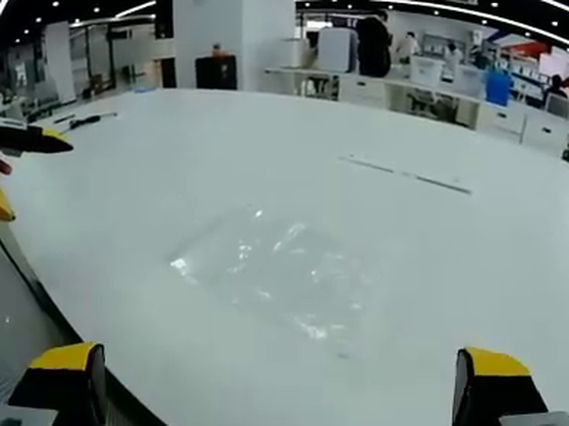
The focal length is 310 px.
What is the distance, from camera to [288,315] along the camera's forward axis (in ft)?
0.967

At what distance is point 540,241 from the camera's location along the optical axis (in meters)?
0.385

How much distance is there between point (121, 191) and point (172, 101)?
0.905 meters

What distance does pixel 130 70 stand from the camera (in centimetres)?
494.3

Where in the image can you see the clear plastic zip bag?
[285,272]

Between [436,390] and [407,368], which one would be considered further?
[407,368]

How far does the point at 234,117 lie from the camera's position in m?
0.954

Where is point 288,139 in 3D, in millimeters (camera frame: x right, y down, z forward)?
(9, -184, 759)

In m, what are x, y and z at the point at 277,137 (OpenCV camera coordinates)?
(-0.016, -0.190, 0.767)

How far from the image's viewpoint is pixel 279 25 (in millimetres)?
2837

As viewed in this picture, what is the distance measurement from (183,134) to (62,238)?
19.28 inches

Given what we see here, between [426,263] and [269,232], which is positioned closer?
[426,263]

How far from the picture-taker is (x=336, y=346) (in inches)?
10.32

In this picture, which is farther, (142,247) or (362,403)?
(142,247)

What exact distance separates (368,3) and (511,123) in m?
4.615

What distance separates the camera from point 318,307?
0.305 m

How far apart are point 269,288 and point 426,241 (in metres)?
0.230

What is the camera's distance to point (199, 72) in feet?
9.161
